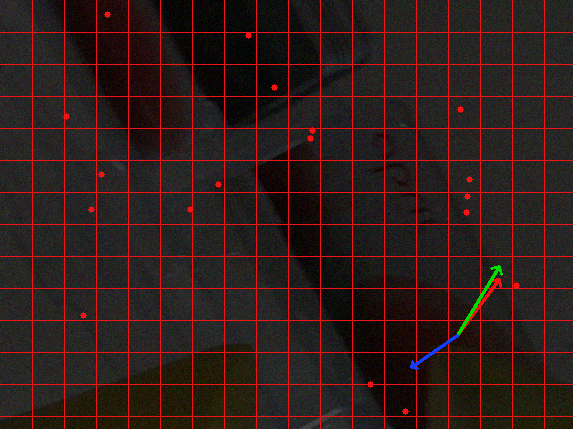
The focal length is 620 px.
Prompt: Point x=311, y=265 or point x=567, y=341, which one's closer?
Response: point x=311, y=265

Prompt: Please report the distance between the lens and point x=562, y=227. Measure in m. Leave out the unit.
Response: 0.216

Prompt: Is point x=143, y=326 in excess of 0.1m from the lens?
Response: Yes

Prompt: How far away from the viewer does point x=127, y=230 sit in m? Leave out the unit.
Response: 0.215

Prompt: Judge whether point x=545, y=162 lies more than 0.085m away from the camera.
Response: Yes

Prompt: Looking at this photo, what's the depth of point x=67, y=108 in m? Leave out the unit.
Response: 0.208

